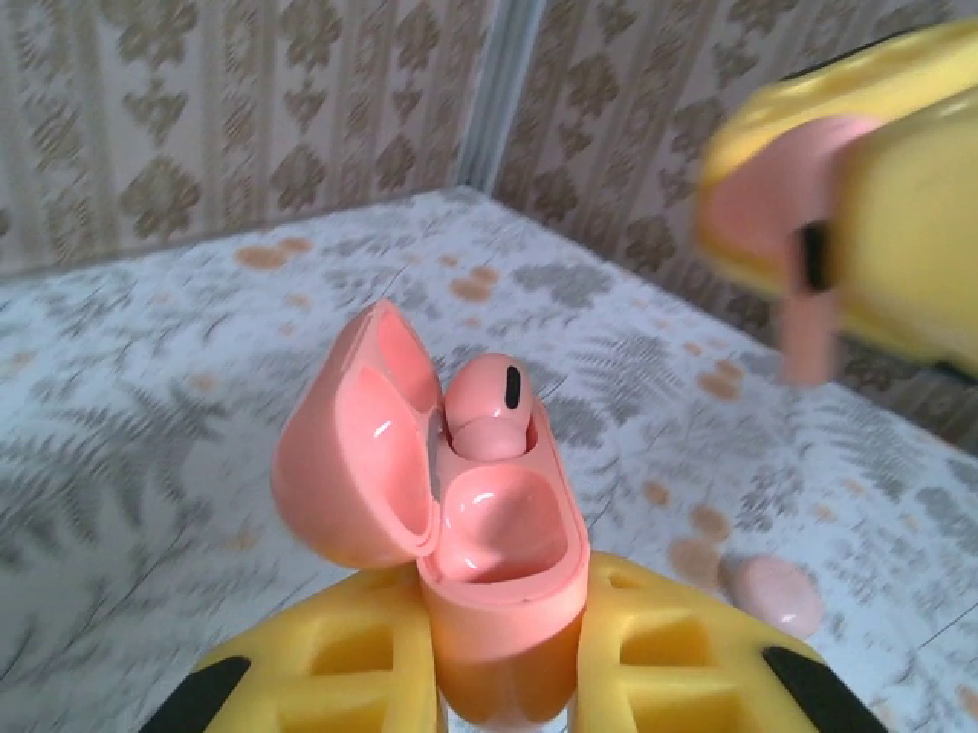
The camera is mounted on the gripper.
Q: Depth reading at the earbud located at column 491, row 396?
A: approx. 96 millimetres
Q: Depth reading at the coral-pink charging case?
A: approx. 66 millimetres
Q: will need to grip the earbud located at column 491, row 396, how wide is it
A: approx. 14 millimetres
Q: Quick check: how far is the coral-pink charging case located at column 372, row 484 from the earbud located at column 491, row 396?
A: approx. 33 millimetres
